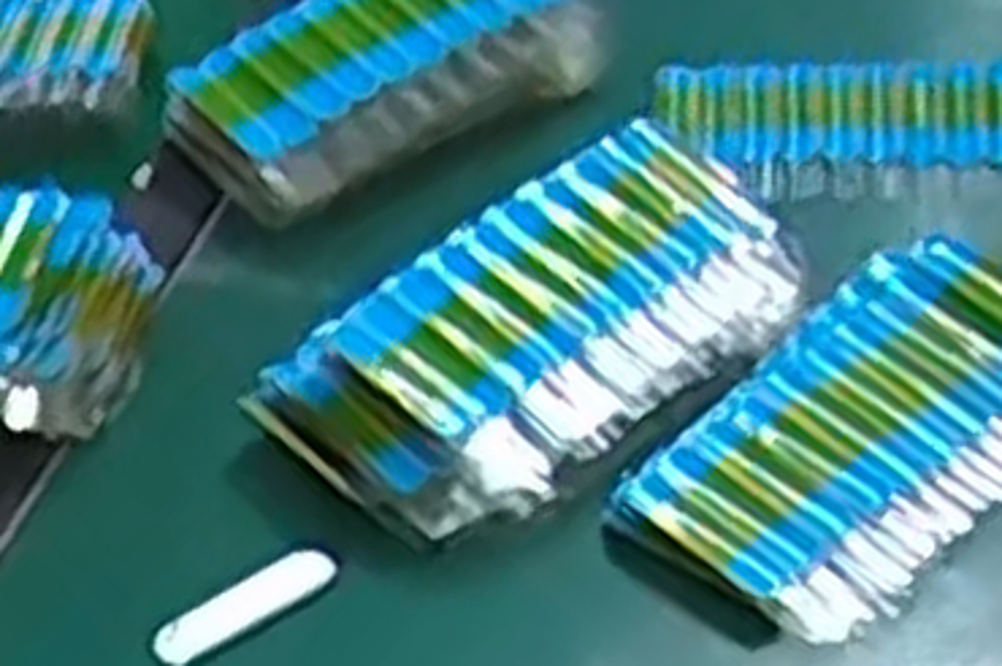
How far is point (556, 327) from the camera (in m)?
0.658
